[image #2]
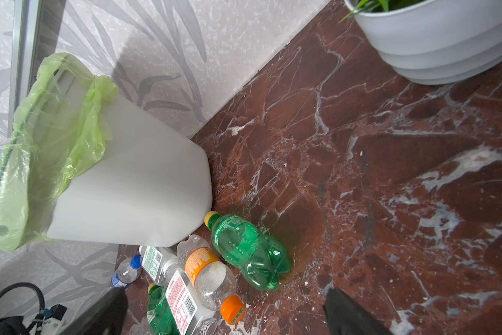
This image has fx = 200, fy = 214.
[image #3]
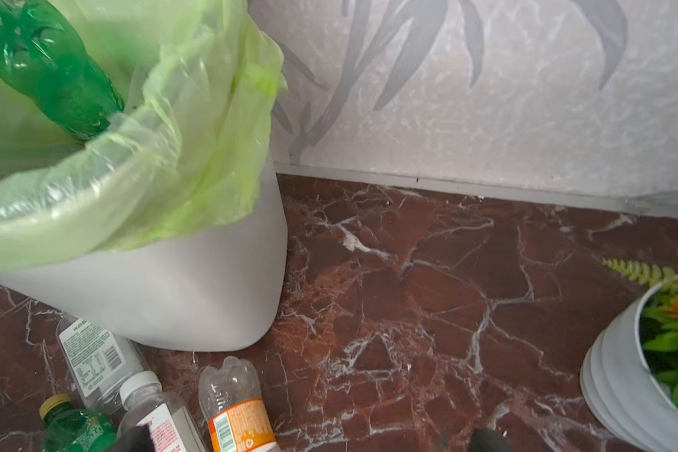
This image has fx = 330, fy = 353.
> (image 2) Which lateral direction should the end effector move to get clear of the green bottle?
right
